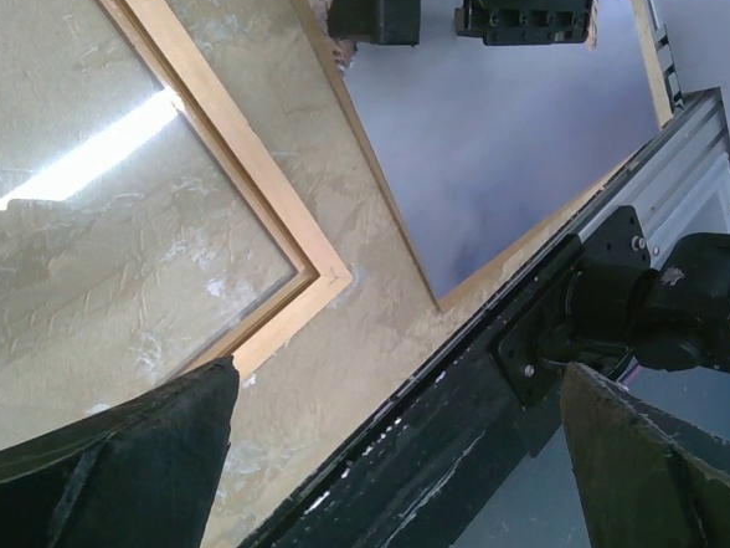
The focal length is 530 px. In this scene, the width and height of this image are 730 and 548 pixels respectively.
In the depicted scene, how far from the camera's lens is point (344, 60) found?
1.011 feet

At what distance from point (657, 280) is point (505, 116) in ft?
0.509

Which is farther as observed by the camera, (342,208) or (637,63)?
(637,63)

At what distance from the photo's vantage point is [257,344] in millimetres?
283

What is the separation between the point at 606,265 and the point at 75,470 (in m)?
0.398

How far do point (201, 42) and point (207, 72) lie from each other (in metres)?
0.024

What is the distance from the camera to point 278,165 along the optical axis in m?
0.295

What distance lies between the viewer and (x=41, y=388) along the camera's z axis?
0.248 metres

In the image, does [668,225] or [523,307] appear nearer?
[523,307]

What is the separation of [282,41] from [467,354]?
0.759 ft

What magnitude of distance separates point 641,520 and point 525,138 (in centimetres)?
33.9

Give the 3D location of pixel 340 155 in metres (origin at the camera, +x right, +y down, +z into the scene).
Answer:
(-0.013, -0.068, 0.313)

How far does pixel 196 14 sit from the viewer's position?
268 mm

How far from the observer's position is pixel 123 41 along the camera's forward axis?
0.834ft

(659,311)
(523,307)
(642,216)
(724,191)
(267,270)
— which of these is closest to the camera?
(267,270)

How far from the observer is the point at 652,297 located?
1.081ft

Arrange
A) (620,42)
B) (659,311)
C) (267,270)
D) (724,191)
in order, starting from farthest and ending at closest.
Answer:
(724,191) → (620,42) → (659,311) → (267,270)

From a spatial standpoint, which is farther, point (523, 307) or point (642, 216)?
point (642, 216)

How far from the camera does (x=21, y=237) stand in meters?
0.241

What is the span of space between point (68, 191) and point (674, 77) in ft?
1.873

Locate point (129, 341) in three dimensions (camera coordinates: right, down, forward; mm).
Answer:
(-110, 32, 265)

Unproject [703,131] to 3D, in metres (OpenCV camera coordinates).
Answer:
(0.354, -0.150, 0.521)

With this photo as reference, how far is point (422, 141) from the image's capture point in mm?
339
